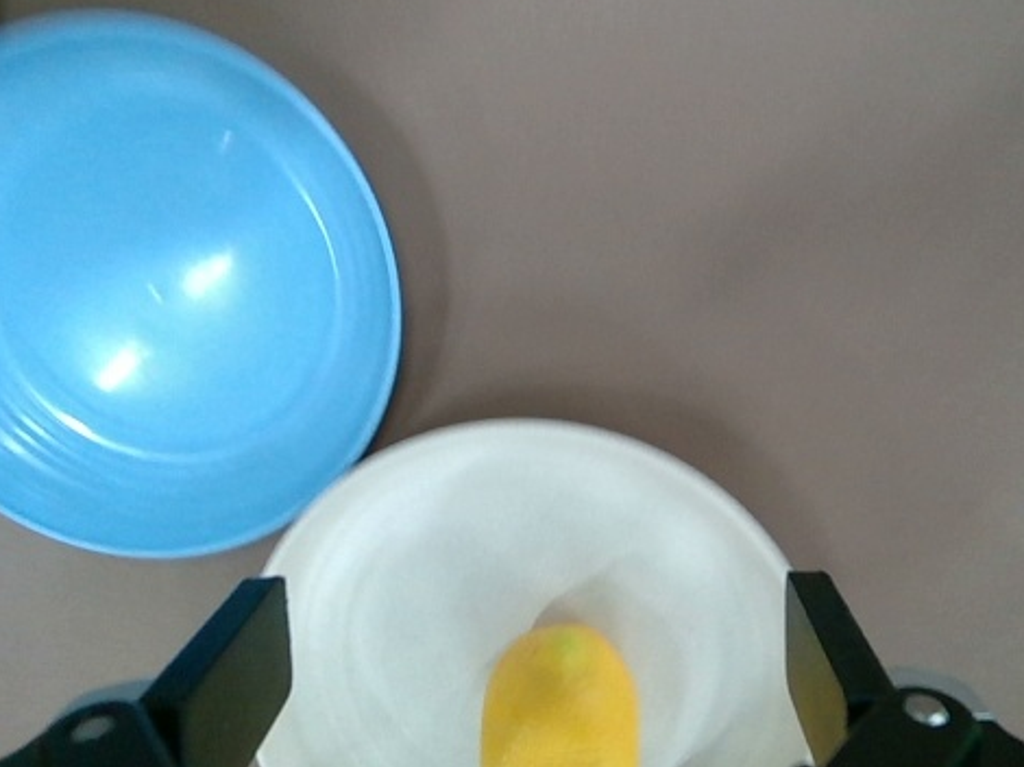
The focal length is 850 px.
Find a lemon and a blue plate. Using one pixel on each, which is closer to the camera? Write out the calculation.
Lemon: at (561, 737), depth ≈ 28.3 cm
Blue plate: at (144, 284), depth ≈ 31.4 cm
Comparison: 28.3 < 31.4
Closer: lemon
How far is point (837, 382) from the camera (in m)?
0.329
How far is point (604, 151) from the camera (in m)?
0.316
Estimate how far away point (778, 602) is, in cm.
31.3
